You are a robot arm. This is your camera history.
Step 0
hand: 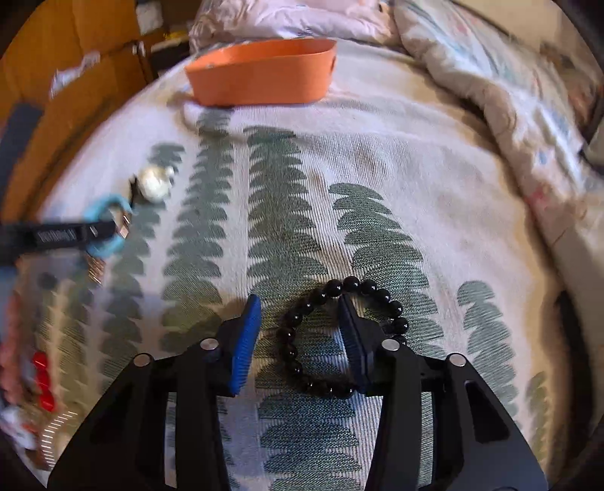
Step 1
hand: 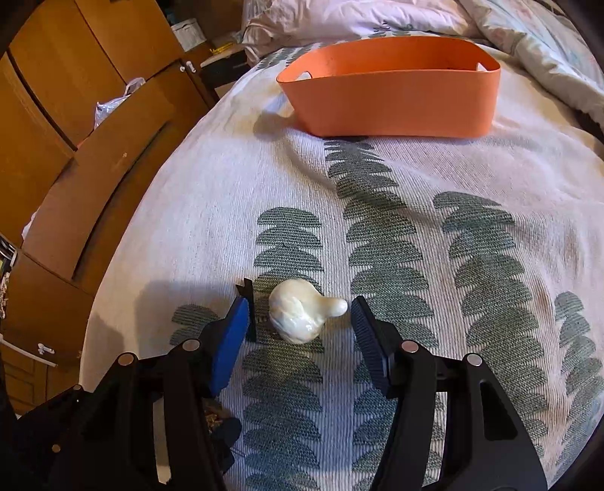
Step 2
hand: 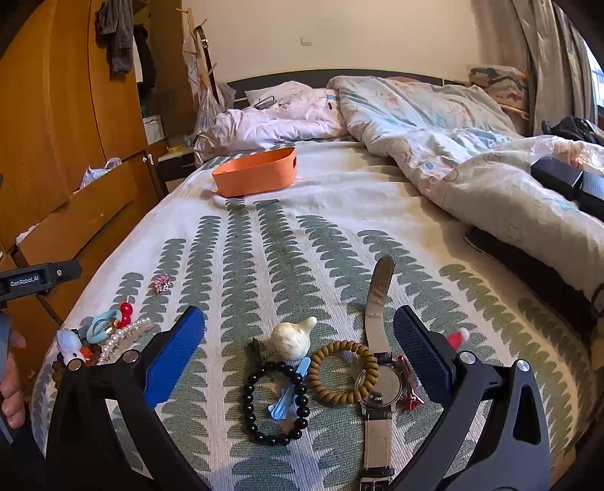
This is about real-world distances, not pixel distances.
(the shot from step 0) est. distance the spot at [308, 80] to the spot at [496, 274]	10.4 in
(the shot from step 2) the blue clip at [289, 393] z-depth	6.0 in
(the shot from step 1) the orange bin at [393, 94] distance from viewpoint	5.2 in
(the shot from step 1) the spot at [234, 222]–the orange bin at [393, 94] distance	6.0 in
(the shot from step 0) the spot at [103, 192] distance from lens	7.2 in
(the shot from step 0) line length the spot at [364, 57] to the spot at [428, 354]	23.1 in
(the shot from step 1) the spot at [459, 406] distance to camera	1.9 in
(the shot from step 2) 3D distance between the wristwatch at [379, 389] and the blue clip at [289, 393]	2.7 in
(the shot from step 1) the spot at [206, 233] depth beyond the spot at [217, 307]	1.3 in
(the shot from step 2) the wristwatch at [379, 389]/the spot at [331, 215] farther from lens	the spot at [331, 215]
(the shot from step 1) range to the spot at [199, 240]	6.8 in
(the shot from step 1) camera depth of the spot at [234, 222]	6.8 in
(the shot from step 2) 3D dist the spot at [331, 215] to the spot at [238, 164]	13.7 in
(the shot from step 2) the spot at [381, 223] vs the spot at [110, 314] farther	the spot at [381, 223]
